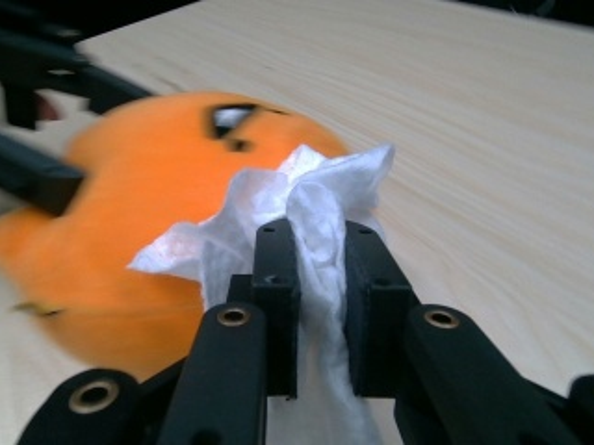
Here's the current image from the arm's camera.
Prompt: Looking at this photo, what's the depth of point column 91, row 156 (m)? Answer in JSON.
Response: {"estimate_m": 0.134}

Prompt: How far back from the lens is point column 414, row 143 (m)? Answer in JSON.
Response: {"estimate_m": 0.282}

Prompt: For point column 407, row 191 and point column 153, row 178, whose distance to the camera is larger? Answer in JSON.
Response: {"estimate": "point column 407, row 191"}

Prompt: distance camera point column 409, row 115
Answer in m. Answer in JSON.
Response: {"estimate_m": 0.308}

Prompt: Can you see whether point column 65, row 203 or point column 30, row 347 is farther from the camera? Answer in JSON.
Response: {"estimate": "point column 30, row 347"}

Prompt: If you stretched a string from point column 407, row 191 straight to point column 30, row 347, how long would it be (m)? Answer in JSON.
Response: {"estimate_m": 0.217}

